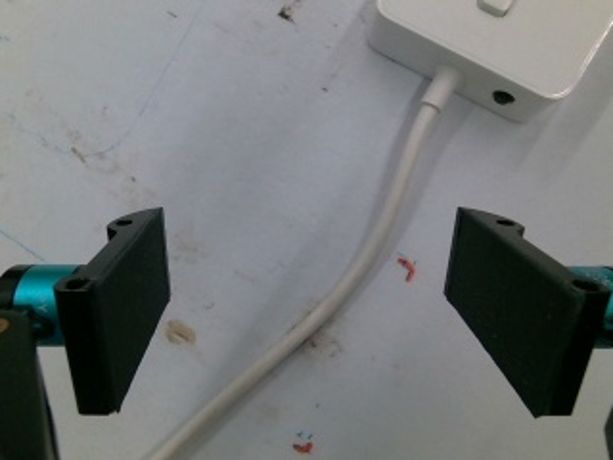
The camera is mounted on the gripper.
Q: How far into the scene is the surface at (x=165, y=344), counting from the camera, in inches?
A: 7.8 in.
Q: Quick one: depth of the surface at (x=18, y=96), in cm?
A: Depth: 20.7 cm.
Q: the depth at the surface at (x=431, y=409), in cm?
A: 19.3 cm.
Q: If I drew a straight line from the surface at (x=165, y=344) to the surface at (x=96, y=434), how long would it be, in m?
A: About 0.058 m.
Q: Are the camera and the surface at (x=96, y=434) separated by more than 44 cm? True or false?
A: false
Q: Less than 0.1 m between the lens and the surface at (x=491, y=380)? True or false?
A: false
